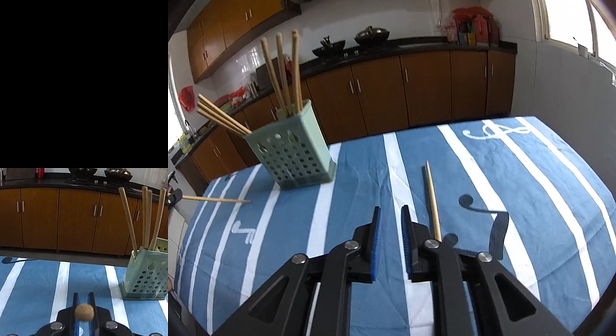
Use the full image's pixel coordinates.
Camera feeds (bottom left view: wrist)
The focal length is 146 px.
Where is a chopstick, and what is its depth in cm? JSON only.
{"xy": [84, 312], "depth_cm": 9.0}
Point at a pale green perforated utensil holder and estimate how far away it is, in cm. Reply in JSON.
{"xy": [155, 273], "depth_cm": 28.4}
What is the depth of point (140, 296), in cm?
33.1
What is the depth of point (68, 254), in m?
1.638
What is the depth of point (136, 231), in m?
1.463
